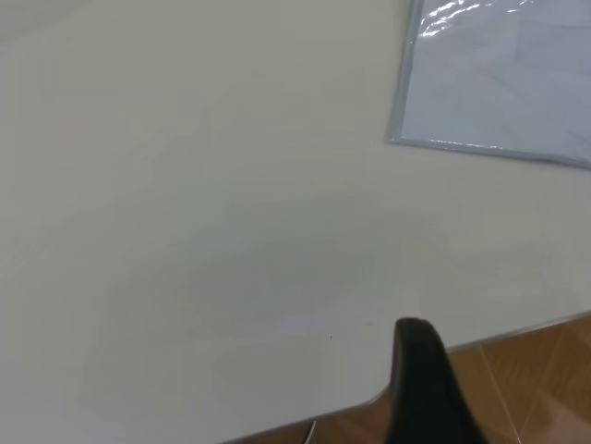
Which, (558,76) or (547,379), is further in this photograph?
(547,379)

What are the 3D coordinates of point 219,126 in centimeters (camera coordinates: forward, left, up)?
(54.0, 7.9, 9.8)

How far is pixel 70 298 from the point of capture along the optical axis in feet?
1.541

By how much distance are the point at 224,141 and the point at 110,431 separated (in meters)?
0.266

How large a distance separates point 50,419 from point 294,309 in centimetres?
20.1

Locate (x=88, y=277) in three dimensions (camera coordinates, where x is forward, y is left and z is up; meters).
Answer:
(0.477, 0.179, -0.040)

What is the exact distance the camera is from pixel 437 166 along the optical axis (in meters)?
0.515

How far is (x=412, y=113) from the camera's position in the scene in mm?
541

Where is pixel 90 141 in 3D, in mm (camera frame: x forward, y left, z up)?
(536, 198, 83)

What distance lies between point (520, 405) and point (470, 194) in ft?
2.967

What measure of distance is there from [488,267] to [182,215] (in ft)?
0.870

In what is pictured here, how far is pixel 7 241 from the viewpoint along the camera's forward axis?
49.3 cm

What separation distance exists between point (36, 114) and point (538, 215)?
1.555ft

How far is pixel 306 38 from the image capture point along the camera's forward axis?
58.2 centimetres

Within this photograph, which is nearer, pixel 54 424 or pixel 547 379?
pixel 54 424

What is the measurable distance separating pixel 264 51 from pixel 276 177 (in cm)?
14.8

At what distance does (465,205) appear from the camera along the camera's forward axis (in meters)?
0.497

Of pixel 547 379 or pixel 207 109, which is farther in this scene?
pixel 547 379

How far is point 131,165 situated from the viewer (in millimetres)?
524

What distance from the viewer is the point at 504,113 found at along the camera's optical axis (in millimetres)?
537

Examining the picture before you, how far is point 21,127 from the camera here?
0.545m
